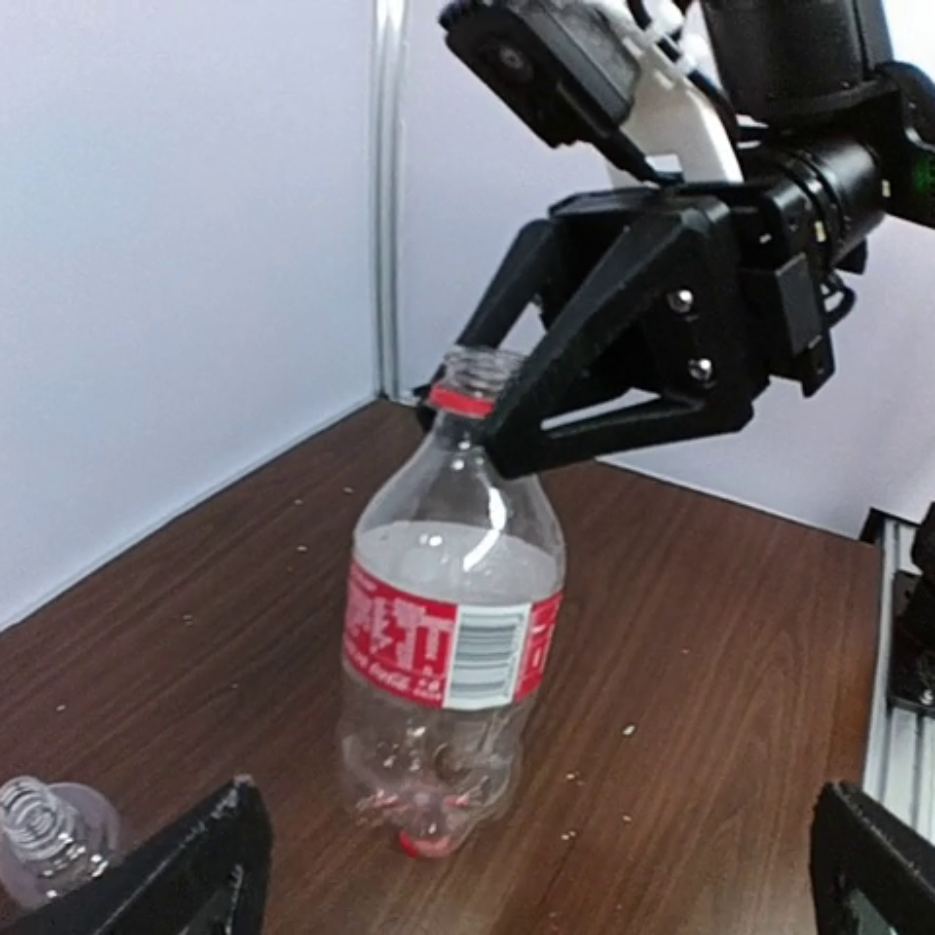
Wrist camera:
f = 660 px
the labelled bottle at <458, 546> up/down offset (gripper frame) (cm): 0.8 up
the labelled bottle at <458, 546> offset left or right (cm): 2.0 to the left
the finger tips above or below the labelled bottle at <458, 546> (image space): below
